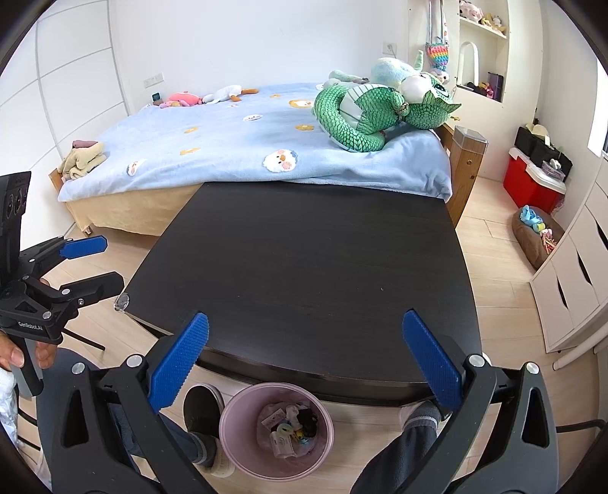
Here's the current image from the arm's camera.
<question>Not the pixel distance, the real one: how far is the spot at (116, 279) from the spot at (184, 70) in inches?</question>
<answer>76.7 inches</answer>
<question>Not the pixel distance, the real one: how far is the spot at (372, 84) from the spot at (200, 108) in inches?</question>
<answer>48.3 inches</answer>
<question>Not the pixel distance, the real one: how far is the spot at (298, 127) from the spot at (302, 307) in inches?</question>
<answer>25.6 inches</answer>
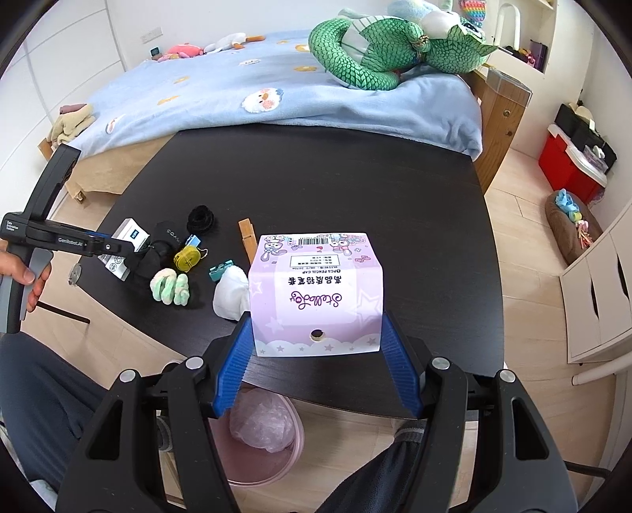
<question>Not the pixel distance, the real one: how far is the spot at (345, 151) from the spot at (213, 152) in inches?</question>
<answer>8.6 inches</answer>
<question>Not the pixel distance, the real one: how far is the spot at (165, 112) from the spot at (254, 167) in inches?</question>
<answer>14.1 inches</answer>
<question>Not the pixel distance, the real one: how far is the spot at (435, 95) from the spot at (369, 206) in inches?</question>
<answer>11.1 inches</answer>
